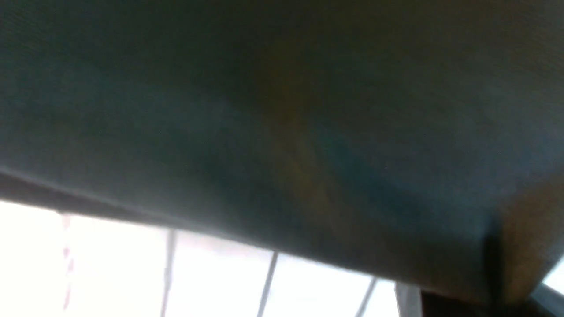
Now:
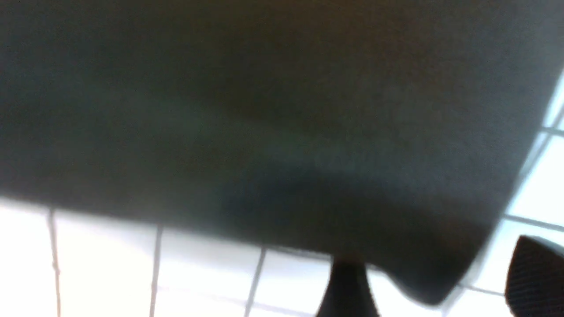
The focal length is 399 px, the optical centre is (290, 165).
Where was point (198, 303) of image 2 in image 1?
out of view
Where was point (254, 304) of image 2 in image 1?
out of view
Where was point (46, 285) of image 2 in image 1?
out of view
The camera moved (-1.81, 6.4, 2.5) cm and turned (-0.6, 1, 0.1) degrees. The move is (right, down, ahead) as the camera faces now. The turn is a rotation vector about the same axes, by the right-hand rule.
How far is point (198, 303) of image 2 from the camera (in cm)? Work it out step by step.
Same point in image 1: out of view, so can't triangulate
Estimated depth ≈ 20.9 cm
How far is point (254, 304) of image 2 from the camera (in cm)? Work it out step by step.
Same point in image 1: out of view, so can't triangulate
Estimated depth ≈ 20.7 cm
